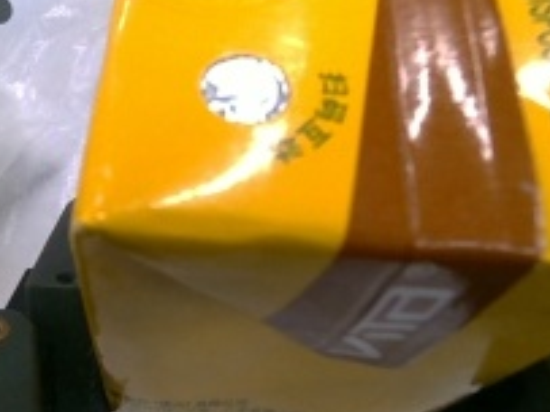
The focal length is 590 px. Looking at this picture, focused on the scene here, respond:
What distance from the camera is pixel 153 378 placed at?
6.9 cm

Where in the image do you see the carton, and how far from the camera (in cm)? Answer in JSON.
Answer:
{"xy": [369, 172], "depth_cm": 4.8}

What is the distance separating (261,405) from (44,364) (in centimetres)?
3.0

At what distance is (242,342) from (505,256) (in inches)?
1.03

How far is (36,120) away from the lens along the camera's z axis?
0.183m

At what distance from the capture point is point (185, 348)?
0.061 meters

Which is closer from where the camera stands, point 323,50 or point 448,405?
point 323,50

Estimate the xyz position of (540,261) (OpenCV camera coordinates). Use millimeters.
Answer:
(20, 4, 48)

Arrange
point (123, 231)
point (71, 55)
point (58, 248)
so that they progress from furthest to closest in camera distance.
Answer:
point (71, 55)
point (58, 248)
point (123, 231)

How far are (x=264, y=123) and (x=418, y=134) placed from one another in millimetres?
13

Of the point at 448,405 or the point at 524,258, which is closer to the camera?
the point at 524,258

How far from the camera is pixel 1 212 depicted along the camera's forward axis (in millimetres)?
170

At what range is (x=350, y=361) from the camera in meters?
0.065

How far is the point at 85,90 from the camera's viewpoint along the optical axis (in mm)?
196

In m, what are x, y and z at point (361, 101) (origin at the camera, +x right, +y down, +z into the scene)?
(0.007, -0.009, 0.051)

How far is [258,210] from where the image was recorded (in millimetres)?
45

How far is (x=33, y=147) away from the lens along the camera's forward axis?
0.596 ft
